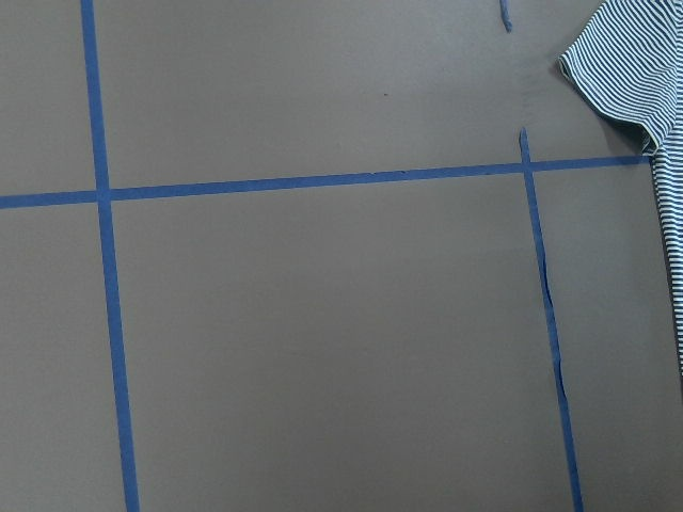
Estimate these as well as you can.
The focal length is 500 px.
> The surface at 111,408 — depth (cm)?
Close to 40 cm.
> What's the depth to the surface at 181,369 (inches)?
16 in, roughly.
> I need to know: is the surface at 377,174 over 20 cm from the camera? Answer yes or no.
yes
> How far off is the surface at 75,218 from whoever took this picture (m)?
It's roughly 0.40 m from the lens.
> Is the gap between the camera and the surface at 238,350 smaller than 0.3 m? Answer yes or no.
no
